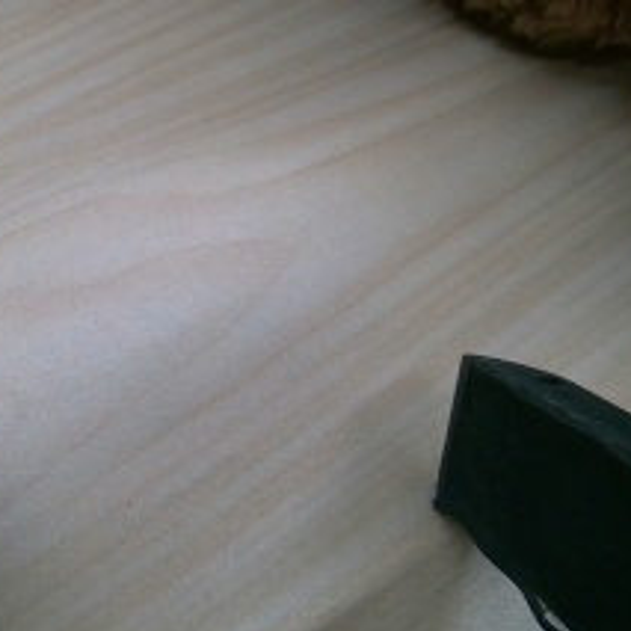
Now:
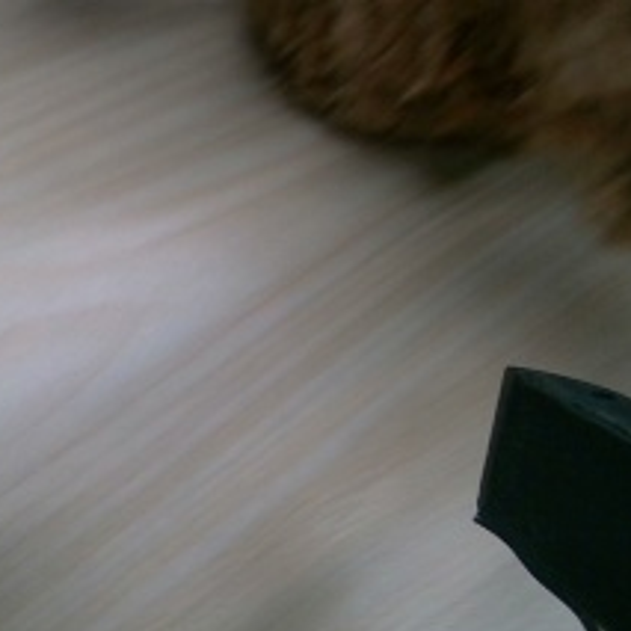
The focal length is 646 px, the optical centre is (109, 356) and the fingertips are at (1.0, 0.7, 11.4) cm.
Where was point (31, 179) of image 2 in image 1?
[156, 98]
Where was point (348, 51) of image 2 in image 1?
out of view
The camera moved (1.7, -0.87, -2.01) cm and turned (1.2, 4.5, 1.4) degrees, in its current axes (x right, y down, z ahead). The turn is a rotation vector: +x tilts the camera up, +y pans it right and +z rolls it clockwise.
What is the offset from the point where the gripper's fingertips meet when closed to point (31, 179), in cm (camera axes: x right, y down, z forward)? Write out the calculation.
Match in image 1: (156, 98)
Lens distortion: small
Without the rotation = (156, 98) rotated by (-1.2, -4.5, -1.4) degrees = (99, 114)
Shift in x = 99 - 31 = 68 px
Pixels from centre = 99 - 109 = -10 px
Depth = (focal length × move right - pixels from centre × move ahead) / shift = (646 × 1.7 - (-10) × (-2.01)) / 68 = (1098.2 - 20.1) / 68 = 1078.1 / 68 = 15.9 cm
Right of the camera = (x - centre x) × depth / focal length = (31 - 109) × 15.9 / 646 = -1.9 cm
Down from the camera = (y - centre y) × depth / focal length = (179 - 356) × 15.9 / 646 = -4.4 cm
Offset = (right, down, depth) - fingertips = (-1.9, -4.4, 15.9) - (1.0, 0.7, 11.4) = (-2.9, -5.1, 4.5) cm
Would the fingertips close on that exact spot? no
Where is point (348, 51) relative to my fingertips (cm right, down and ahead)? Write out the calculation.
Match in image 1: out of view, so can't triangulate
Depth ≈ 16.0 cm
Right of the camera = (x - centre x) × depth / focal length = (348 - 109) × 16.0 / 646 = 5.9 cm
Down from the camera = (y - centre y) × depth / focal length = (51 - 356) × 16.0 / 646 = -7.6 cm
Offset = (right, down, depth) - fingertips = (5.9, -7.6, 16.0) - (1.0, 0.7, 11.4) = (4.9, -8.3, 4.6) cm
Would the fingertips close on that exact spot? no
